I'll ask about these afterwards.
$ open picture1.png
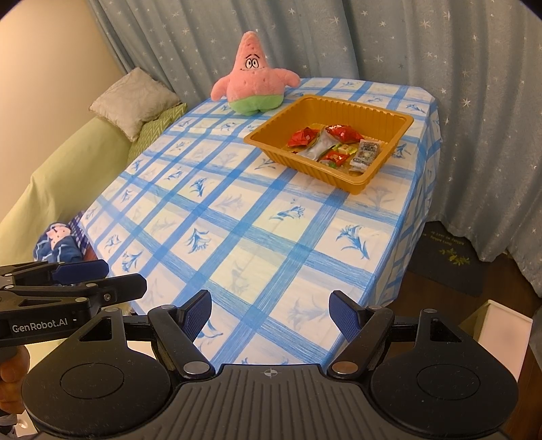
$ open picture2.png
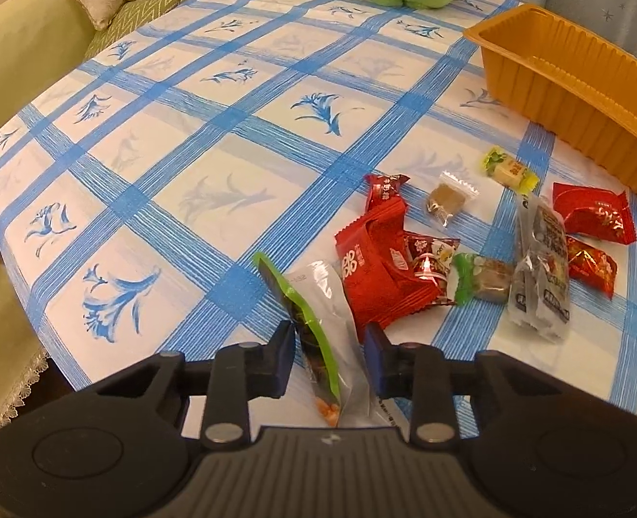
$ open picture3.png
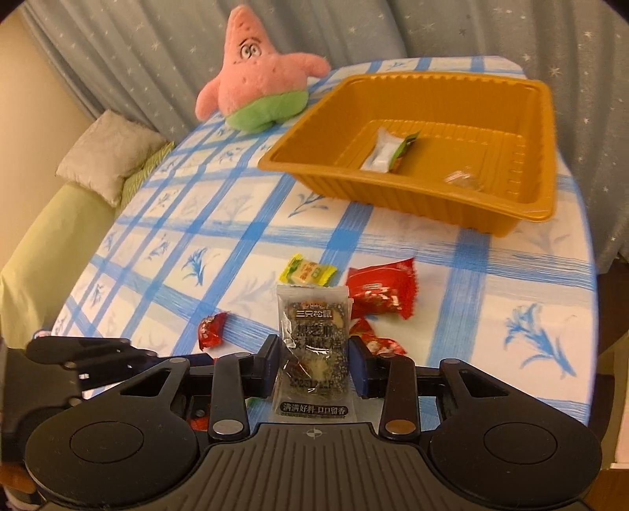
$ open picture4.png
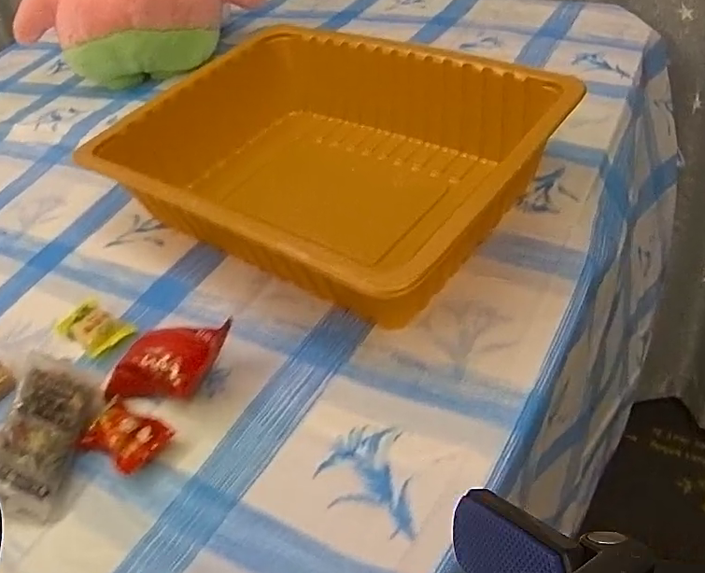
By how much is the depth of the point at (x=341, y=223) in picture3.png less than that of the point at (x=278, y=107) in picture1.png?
0.394 meters
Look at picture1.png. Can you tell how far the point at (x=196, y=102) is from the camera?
1.363 meters
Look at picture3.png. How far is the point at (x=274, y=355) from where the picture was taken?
0.114 meters
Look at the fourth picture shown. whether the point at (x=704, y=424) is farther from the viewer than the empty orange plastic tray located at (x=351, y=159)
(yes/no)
yes
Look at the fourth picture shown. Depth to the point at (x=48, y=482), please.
0.301 meters
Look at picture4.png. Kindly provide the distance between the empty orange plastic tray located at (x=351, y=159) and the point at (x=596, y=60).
0.267 meters
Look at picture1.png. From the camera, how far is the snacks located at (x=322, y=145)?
0.469 meters
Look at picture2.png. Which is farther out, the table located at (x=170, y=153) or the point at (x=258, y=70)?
the point at (x=258, y=70)
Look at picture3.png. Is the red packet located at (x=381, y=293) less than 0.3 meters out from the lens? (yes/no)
yes
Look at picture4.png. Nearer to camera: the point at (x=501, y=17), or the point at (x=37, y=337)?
the point at (x=37, y=337)
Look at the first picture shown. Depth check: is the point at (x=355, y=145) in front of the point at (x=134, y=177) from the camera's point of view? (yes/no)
yes
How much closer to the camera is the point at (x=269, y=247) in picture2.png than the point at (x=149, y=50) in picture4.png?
0.412 meters
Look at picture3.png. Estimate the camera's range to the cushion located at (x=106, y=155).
1.010 meters
